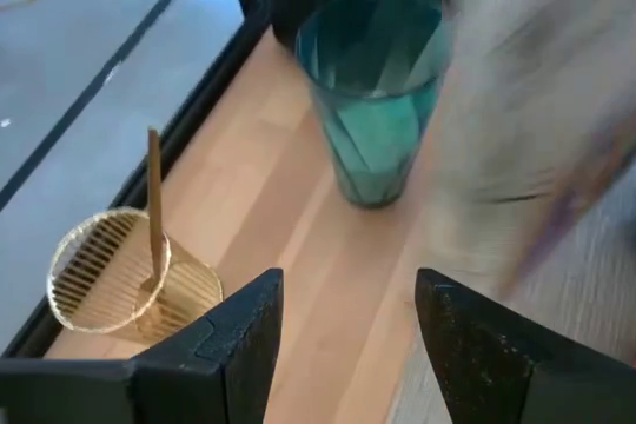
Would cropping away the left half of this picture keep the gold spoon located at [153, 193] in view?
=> No
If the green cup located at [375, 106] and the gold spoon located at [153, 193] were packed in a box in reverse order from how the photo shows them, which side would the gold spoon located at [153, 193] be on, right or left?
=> Right
